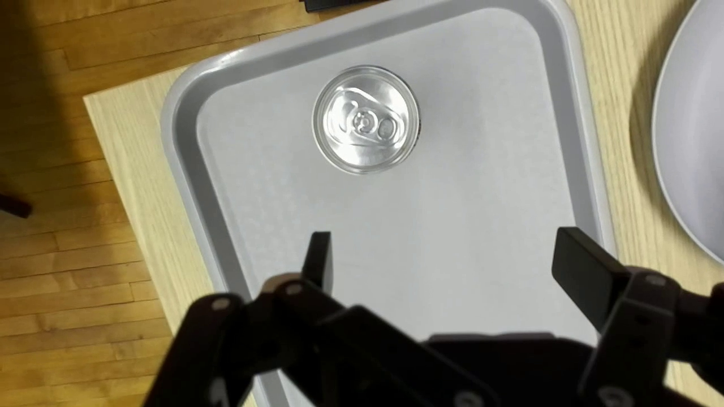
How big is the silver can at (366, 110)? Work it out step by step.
Physical size ≈ 5.3 cm
Edge pixels: (366, 65), (366, 173)
Size in the image = 173 − 65 = 108 px
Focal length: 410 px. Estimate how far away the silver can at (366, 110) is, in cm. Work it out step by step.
Depth = focal length × physical size ÷ size in the image = 410 × 5.3 ÷ 108 = 20.1 cm
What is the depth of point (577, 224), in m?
0.312
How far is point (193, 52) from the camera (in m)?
1.030
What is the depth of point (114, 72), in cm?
105.7
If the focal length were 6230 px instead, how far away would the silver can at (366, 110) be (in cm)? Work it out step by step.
Depth = focal length × physical size ÷ size in the image = 6230 × 5.3 ÷ 108 = 305.7 cm
